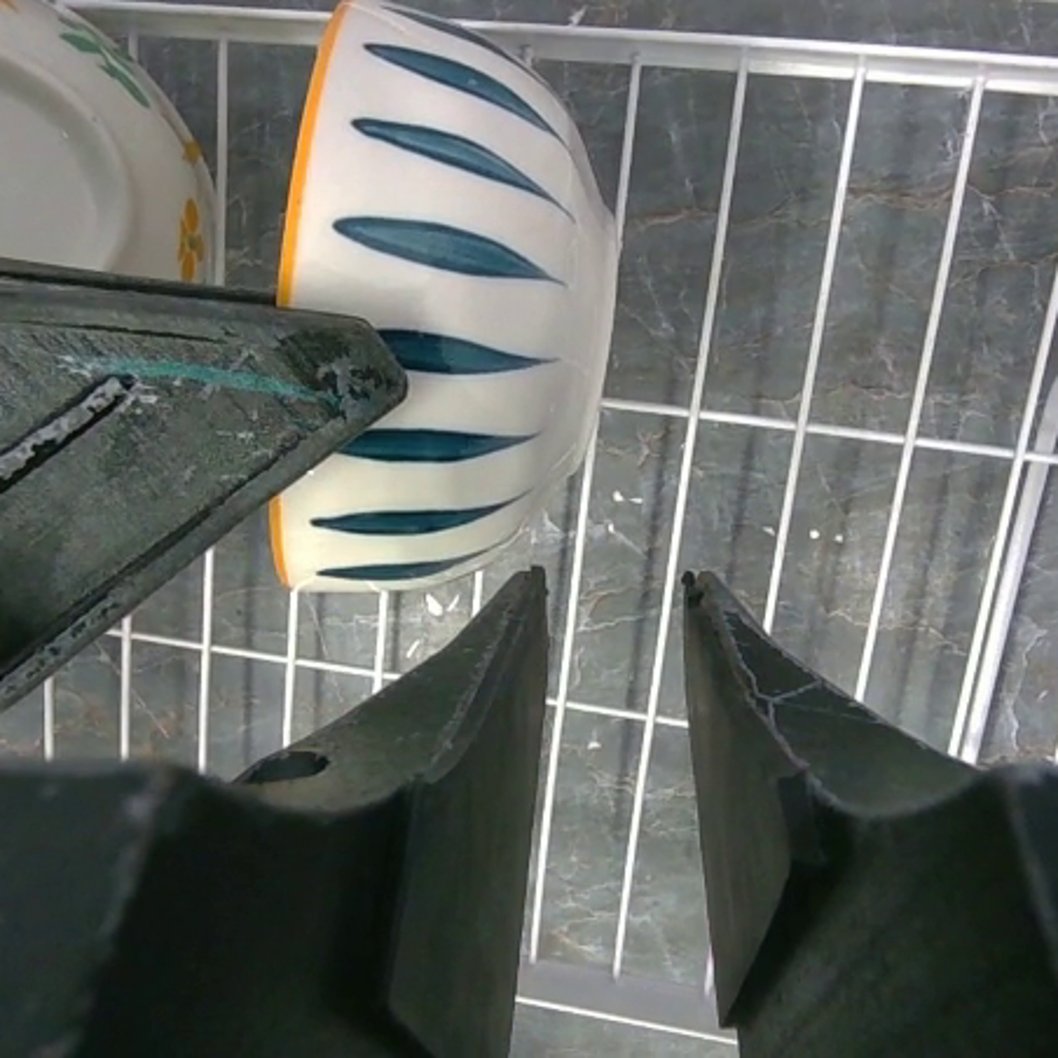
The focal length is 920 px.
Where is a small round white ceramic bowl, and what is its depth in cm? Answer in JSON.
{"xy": [450, 221], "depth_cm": 13.7}
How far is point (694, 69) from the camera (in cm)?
25.7
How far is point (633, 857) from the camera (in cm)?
30.8
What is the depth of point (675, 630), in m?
0.290
